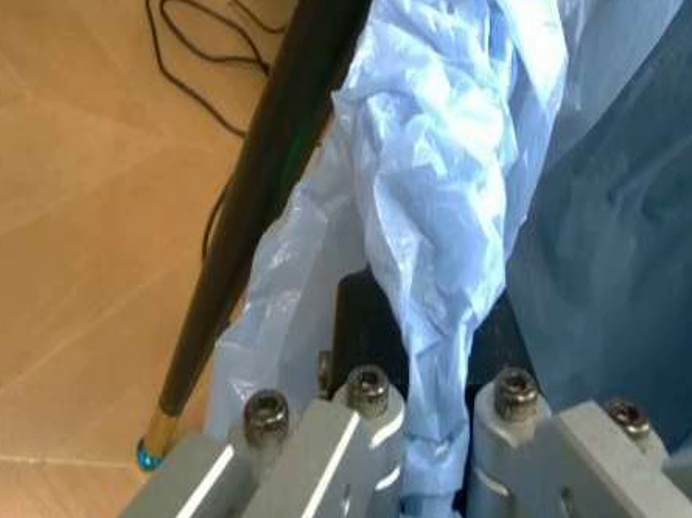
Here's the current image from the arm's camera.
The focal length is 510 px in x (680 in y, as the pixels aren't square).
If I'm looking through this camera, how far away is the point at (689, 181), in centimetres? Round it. The point at (689, 181) appears at a camera distance of 16 centimetres.
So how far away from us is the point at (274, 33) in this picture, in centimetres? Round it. The point at (274, 33) appears at a camera distance of 104 centimetres.
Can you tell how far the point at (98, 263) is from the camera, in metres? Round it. The depth of the point at (98, 263) is 0.69 metres.
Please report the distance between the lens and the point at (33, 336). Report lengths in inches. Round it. From the viewpoint of this photo, the point at (33, 336) is 24 inches away.
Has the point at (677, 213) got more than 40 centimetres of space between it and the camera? no
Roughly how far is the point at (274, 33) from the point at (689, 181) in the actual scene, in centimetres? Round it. A string stretched from the point at (274, 33) to the point at (689, 181) would measure 97 centimetres.
